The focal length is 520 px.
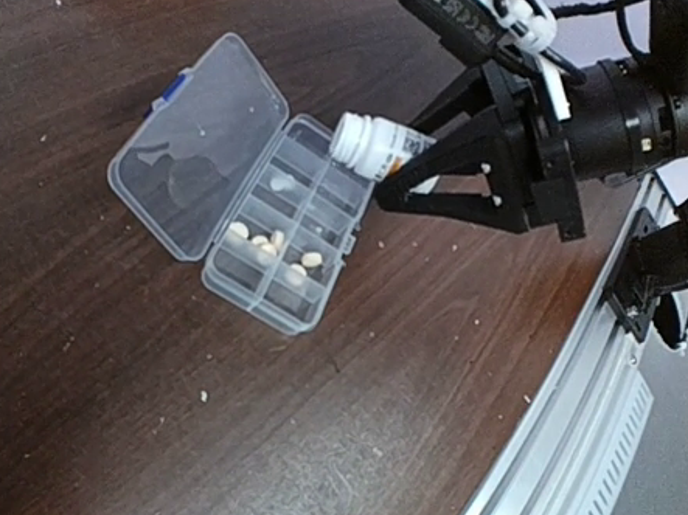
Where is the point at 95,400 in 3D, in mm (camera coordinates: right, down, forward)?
(-112, 63, 210)

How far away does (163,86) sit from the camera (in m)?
0.297

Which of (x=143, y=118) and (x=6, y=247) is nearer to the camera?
(x=6, y=247)

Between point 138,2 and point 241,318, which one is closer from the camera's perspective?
point 241,318

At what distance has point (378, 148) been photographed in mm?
262

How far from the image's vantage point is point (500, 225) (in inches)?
10.20

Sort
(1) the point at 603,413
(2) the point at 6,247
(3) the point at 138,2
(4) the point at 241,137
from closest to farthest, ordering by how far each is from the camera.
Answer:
(2) the point at 6,247
(4) the point at 241,137
(3) the point at 138,2
(1) the point at 603,413

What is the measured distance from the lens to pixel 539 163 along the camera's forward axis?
0.751ft

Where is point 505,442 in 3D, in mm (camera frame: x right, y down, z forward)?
(109, 121, 322)

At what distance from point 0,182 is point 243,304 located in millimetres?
143

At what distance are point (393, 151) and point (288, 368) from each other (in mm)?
124

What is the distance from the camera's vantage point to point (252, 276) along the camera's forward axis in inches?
10.34

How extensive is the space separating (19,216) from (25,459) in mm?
117

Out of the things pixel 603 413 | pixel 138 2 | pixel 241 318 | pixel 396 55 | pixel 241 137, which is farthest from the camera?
pixel 396 55

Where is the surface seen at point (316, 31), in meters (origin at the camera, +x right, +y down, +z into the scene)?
(-0.021, -0.178, 0.387)

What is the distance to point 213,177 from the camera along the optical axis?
0.884 ft

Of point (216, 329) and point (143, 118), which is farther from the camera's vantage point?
point (143, 118)

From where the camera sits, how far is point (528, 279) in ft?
1.304

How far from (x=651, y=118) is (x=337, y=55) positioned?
0.247 meters

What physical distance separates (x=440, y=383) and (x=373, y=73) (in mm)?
243

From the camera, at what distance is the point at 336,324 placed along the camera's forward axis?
0.291 meters

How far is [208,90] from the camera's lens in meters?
0.266

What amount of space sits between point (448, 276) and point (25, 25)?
1.057 ft
